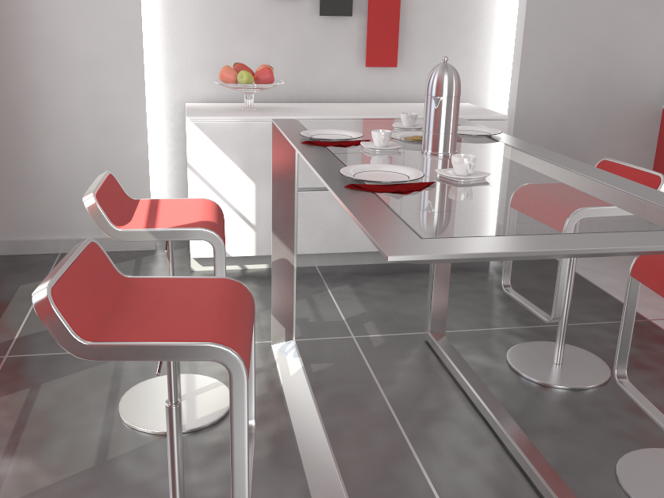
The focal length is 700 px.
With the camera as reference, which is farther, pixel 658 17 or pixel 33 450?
pixel 658 17

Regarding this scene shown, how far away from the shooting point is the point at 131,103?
403 centimetres

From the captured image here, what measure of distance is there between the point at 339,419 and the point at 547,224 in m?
1.38

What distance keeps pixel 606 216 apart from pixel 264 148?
2527mm

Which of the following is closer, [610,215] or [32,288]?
[610,215]

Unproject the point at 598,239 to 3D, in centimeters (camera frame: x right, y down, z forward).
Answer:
(50, -2, 133)

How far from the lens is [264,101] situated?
438cm

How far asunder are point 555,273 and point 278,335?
1863 mm

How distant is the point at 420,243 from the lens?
4.20 feet

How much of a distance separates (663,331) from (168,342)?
2.72 metres

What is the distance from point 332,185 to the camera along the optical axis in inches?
67.2

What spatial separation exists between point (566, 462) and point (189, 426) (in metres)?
1.28

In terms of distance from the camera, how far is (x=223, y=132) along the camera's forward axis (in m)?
3.72

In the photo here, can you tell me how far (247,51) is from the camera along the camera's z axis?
14.0 ft

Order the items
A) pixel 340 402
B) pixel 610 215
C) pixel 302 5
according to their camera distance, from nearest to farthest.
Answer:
1. pixel 610 215
2. pixel 340 402
3. pixel 302 5

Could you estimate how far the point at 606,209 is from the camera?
5.08 ft

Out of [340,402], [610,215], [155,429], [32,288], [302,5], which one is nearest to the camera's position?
[610,215]

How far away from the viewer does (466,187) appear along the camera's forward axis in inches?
67.6

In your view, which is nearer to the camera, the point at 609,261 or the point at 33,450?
the point at 33,450

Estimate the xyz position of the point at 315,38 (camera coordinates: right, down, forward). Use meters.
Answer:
(-0.10, -1.30, 4.32)

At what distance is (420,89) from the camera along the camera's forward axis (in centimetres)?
456

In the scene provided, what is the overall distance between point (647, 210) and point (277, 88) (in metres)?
3.14

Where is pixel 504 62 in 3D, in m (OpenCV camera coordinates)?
(1.13, -1.22, 4.61)
